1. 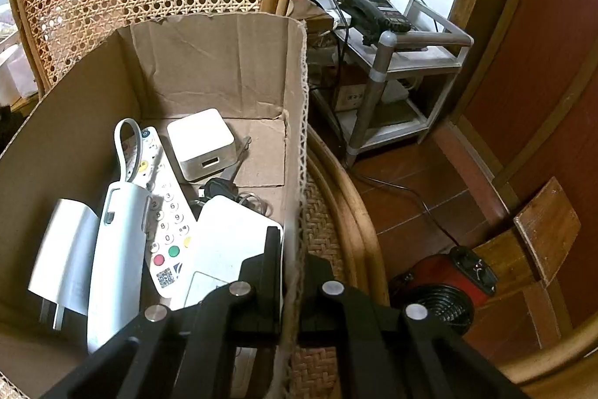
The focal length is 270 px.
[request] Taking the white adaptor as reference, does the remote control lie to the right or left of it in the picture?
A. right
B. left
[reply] A
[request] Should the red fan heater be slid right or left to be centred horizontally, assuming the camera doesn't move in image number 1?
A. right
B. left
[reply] B
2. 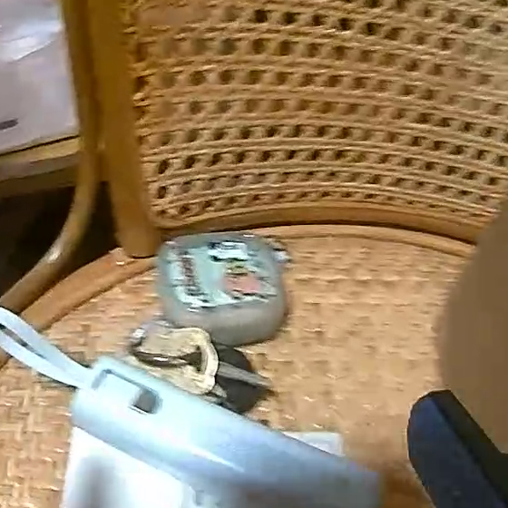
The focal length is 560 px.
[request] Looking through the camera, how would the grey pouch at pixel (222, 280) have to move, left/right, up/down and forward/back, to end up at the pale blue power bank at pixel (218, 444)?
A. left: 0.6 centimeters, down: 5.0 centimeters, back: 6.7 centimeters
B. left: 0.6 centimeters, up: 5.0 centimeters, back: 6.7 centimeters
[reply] A
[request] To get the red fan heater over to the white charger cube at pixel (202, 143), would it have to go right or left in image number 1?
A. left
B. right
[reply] A
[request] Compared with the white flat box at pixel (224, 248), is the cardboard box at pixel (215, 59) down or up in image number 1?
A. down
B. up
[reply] B
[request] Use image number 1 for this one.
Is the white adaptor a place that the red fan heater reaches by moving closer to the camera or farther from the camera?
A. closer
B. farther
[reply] A
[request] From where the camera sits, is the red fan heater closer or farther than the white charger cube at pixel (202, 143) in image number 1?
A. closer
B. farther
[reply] B
